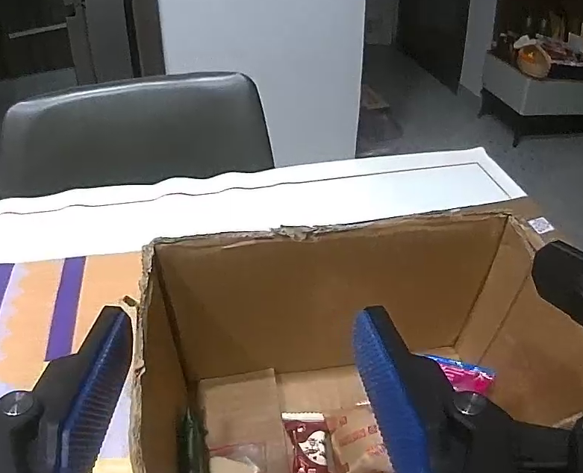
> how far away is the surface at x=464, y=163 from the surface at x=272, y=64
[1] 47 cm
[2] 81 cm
2
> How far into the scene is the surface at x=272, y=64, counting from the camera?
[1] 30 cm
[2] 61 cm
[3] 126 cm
3
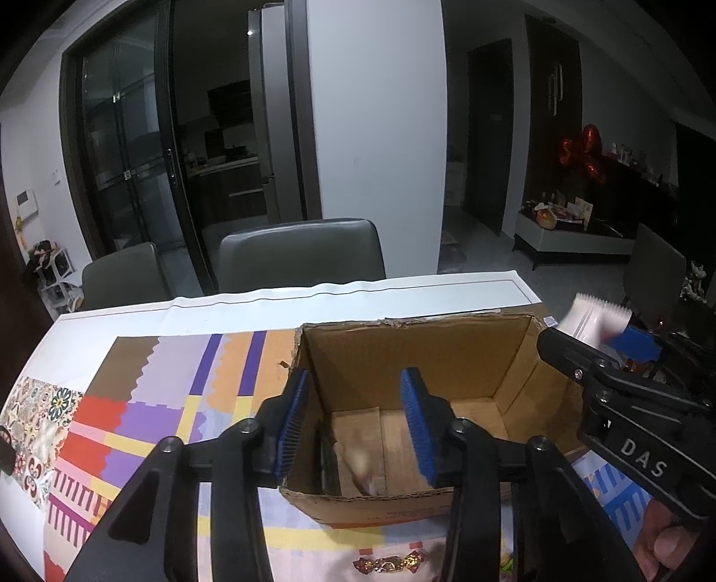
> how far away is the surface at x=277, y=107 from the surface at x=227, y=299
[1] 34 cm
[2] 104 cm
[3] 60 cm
2
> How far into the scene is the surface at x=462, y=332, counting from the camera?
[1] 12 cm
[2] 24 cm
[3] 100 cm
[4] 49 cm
2
